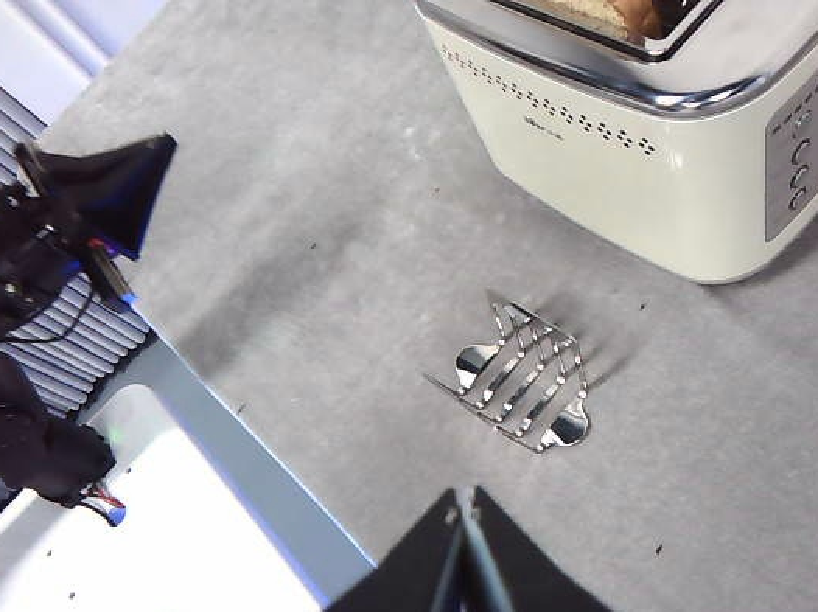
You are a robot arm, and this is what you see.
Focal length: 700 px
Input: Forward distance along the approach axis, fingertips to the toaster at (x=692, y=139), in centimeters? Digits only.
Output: 24.6
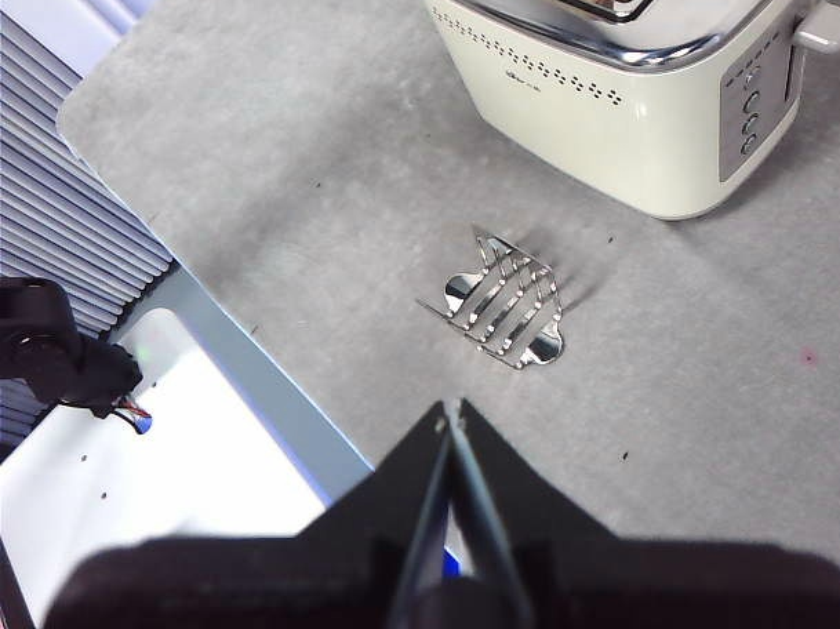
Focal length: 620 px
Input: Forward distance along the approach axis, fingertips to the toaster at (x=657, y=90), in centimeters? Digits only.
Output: 24.5
